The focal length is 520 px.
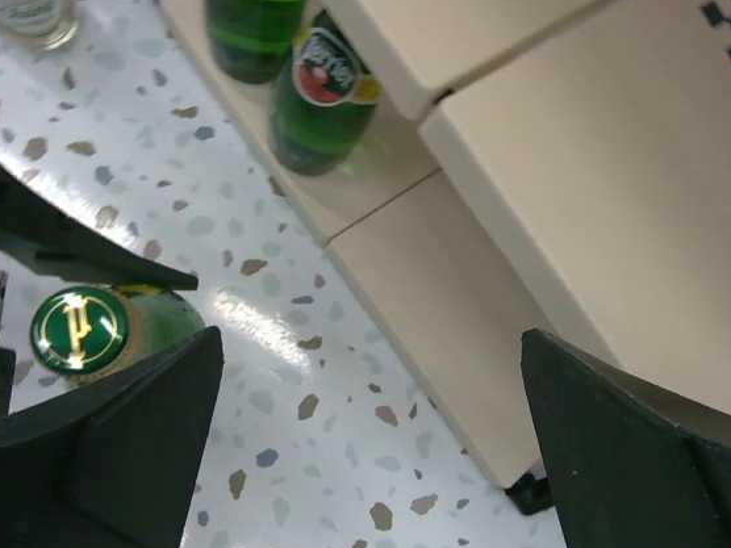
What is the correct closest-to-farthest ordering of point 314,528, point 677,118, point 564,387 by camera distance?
point 564,387 → point 677,118 → point 314,528

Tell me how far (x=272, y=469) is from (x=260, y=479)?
0.010 meters

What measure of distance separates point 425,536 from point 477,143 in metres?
0.314

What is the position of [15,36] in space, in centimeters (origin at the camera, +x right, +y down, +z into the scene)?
(-24.8, -16.8, 36.7)

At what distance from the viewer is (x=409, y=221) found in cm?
41.0

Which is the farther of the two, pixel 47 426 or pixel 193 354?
pixel 193 354

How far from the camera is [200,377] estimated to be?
0.132 m

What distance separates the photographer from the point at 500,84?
0.204m

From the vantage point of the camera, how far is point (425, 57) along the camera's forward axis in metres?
0.197

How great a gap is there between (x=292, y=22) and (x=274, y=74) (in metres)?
0.059

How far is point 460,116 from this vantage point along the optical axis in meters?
0.195

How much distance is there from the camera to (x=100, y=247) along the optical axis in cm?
22.6

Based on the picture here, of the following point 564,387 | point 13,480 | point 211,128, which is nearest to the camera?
point 13,480

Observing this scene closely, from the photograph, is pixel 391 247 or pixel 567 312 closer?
pixel 567 312

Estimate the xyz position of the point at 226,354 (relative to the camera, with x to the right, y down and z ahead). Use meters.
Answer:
(-0.102, 0.059, 0.381)

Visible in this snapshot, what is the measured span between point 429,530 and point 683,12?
367 millimetres

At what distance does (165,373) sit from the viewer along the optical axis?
111 millimetres

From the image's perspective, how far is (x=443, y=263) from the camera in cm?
41.0

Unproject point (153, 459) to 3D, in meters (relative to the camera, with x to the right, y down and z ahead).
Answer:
(-0.043, 0.038, 0.105)

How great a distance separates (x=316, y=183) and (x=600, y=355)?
258mm

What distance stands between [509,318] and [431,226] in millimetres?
97

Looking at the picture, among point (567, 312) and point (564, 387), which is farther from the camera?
point (567, 312)

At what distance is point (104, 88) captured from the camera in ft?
1.312
